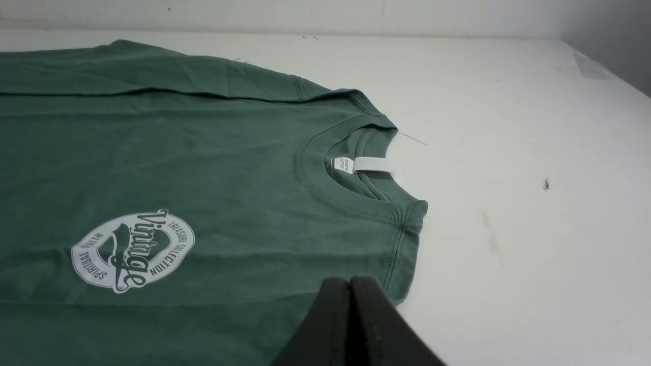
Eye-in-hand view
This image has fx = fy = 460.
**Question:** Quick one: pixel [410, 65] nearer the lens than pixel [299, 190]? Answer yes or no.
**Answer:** No

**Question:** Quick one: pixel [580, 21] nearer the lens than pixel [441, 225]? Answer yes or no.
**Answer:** No

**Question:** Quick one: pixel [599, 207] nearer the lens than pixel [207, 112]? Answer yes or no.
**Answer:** Yes

